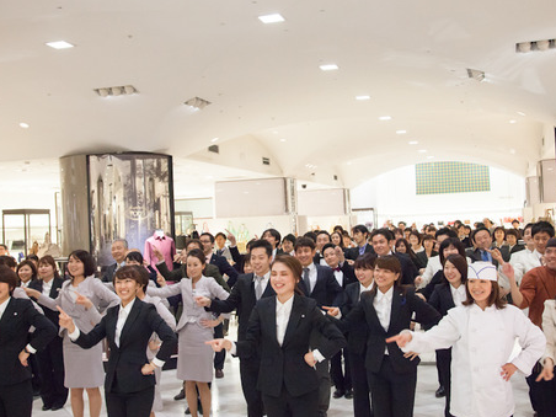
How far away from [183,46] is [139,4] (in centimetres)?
200

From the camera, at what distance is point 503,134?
24.8 m

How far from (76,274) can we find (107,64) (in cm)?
558

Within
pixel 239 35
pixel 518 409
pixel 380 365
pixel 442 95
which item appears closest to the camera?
pixel 380 365

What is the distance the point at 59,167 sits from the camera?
17.5 m

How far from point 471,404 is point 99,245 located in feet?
42.0

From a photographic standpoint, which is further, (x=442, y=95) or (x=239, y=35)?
(x=442, y=95)

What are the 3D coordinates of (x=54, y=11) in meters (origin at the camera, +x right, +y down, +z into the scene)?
(-2.60, -2.29, 7.74)

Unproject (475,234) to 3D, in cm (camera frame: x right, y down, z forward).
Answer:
(228, 30, 766)

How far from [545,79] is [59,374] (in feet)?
31.7

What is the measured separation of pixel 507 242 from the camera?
35.9 feet

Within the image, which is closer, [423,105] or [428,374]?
[428,374]

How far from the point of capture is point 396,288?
4694 millimetres

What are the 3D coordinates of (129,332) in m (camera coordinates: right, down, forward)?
(-0.98, 0.82, 4.37)

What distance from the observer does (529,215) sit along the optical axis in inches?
1078

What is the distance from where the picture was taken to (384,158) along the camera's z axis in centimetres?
3260

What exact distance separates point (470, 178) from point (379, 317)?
134 ft

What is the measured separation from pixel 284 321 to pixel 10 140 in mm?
12497

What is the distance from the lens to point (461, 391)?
3.74 meters

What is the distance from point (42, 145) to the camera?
50.1ft

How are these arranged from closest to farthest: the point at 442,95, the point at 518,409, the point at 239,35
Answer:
the point at 518,409 < the point at 239,35 < the point at 442,95

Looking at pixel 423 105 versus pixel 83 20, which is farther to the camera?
pixel 423 105

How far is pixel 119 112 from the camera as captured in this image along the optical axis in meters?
13.4
